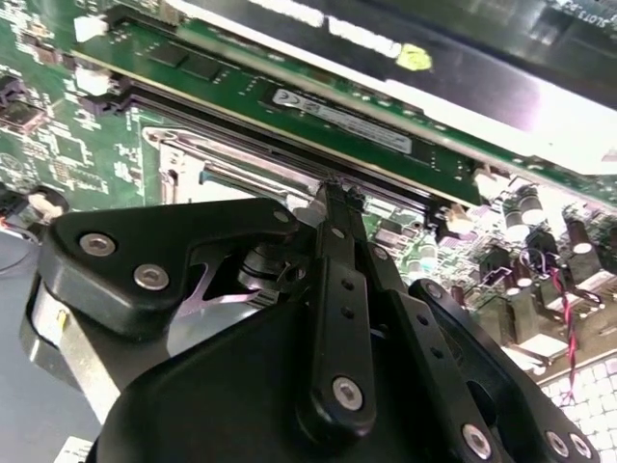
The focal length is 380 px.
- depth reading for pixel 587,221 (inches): 6.0
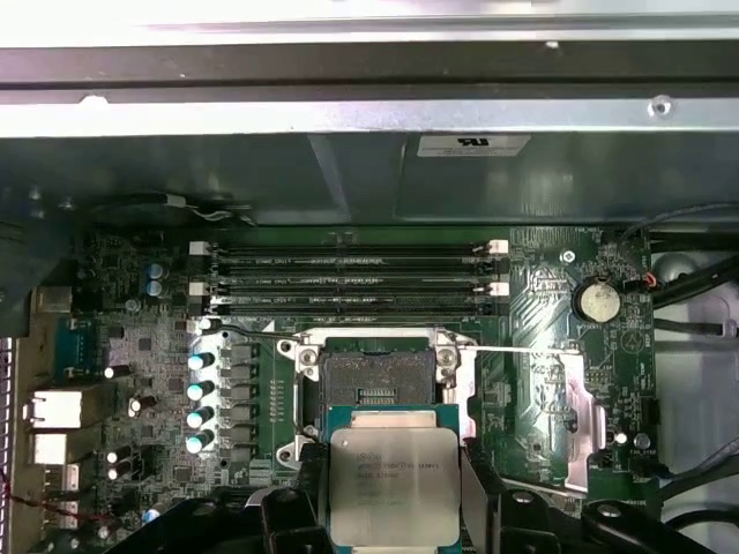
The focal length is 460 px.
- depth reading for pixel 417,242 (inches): 9.4
